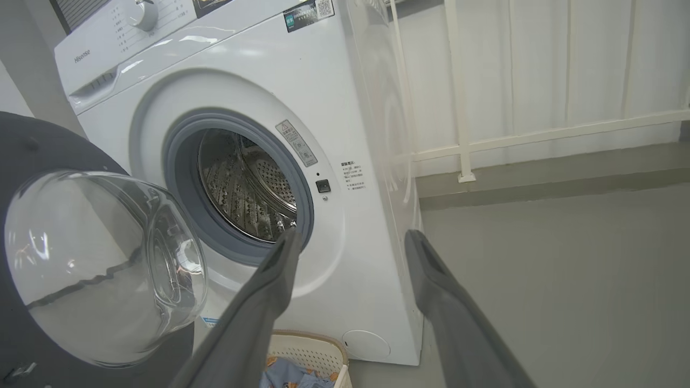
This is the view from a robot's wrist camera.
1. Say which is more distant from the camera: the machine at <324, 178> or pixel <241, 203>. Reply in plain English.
Comparing pixel <241, 203> and the machine at <324, 178>, the more distant object is pixel <241, 203>.
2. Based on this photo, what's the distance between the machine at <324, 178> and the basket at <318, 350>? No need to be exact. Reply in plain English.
The segment joining the machine at <324, 178> and the basket at <318, 350> has a length of 38 centimeters.
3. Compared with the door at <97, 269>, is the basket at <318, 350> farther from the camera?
Yes
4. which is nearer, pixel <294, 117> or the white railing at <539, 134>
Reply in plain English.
Weighing pixel <294, 117> against the white railing at <539, 134> for camera distance, the nearer is pixel <294, 117>.
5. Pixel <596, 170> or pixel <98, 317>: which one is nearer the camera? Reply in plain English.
Comparing pixel <596, 170> and pixel <98, 317>, the smaller distance from the camera belongs to pixel <98, 317>.
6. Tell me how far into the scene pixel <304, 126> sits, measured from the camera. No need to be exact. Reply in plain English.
The range from the camera to pixel <304, 126> is 39 centimeters.
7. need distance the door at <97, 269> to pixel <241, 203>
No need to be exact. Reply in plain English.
The straight-line distance between the door at <97, 269> and pixel <241, 203> is 46 centimeters.
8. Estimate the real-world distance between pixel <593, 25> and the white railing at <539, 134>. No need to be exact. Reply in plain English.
From pixel <593, 25> to the white railing at <539, 134> it is 38 centimeters.
